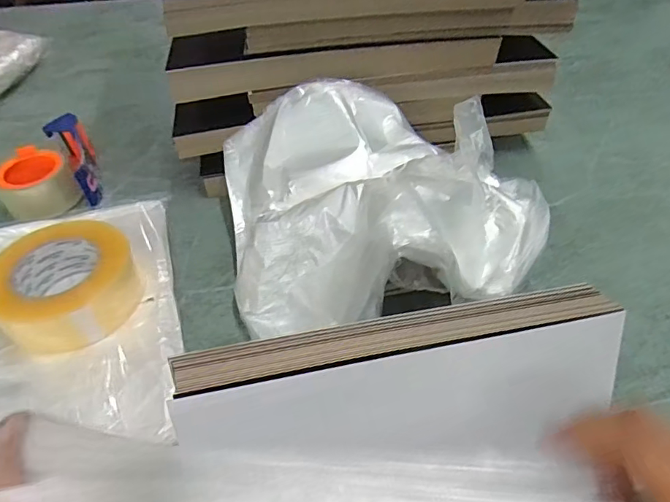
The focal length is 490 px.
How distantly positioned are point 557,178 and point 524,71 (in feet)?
0.496

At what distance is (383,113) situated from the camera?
1.762ft

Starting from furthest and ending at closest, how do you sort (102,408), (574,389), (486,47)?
1. (486,47)
2. (102,408)
3. (574,389)

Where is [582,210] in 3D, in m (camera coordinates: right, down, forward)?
(0.312, -0.051, 0.595)

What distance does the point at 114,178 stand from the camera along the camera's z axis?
0.705 metres

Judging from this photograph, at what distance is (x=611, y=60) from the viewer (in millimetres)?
848

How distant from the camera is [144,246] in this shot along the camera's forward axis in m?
0.578

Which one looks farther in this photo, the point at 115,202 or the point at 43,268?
the point at 115,202

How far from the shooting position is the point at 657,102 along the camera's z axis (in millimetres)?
748

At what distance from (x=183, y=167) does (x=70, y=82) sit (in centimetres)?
39.2

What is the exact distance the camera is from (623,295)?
492mm

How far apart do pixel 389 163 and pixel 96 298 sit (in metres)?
0.313

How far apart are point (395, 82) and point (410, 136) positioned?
15.2 centimetres

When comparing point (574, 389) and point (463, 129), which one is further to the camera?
point (463, 129)

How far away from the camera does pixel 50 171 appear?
657 mm

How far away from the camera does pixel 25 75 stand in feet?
3.042

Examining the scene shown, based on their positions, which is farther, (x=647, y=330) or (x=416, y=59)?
(x=416, y=59)

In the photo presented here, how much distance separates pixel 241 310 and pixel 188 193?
24.9 centimetres

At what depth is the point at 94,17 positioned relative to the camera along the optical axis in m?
1.053

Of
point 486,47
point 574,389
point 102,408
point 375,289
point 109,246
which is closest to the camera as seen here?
point 574,389

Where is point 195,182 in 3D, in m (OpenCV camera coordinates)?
(-0.191, -0.094, 0.689)

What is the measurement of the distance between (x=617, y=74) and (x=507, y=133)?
300mm

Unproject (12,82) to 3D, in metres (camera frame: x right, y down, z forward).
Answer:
(-0.552, -0.291, 0.883)
